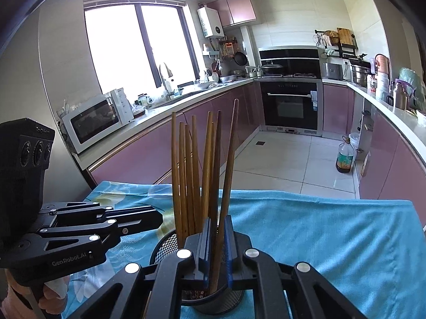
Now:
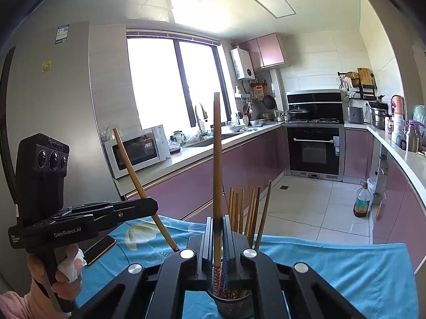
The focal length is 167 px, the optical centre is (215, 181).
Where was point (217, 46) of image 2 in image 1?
[182, 7]
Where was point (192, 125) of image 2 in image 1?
[157, 86]
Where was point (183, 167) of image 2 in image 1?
[147, 127]
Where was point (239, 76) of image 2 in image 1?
[207, 34]
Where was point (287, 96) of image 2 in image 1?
[259, 52]
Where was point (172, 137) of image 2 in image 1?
[136, 101]
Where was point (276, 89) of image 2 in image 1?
[247, 46]
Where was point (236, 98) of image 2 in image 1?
[204, 56]
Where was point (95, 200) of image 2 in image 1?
[54, 180]
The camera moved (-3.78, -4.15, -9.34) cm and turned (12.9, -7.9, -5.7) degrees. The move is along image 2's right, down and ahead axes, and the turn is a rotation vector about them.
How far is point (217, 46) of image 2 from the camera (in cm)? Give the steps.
In image 1: (182, 7)
Lens distortion: too large to triangulate
Depth by eye ~ 193.7 cm
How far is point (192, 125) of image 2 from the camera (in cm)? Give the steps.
In image 1: (157, 86)
Lens distortion: too large to triangulate
Depth by eye ~ 191.6 cm
